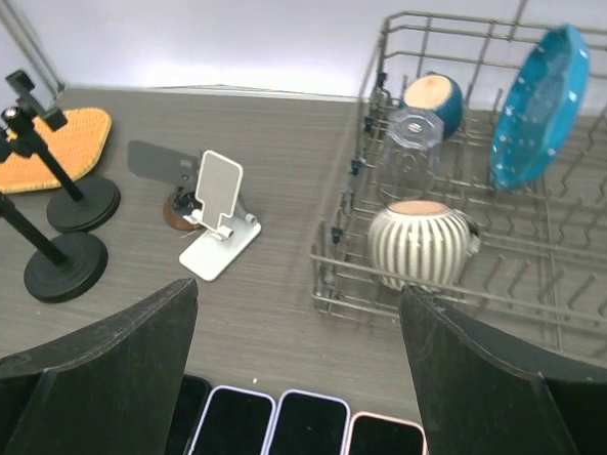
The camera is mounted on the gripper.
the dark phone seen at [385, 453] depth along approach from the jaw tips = 1.0 centimetres
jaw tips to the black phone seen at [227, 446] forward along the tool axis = 1.9 centimetres
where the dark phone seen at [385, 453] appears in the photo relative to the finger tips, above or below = below
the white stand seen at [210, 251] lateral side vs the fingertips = left
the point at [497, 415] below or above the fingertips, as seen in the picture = below
